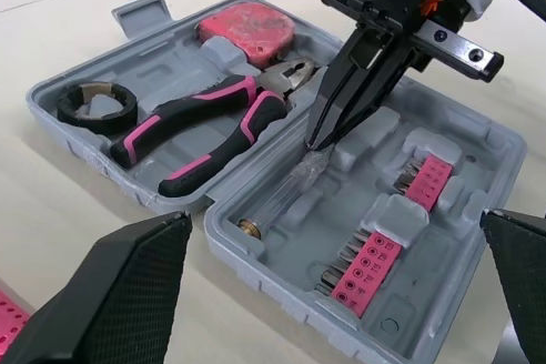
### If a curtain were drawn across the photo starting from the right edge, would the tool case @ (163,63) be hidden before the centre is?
no

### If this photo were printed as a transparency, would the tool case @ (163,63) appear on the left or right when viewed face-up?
left

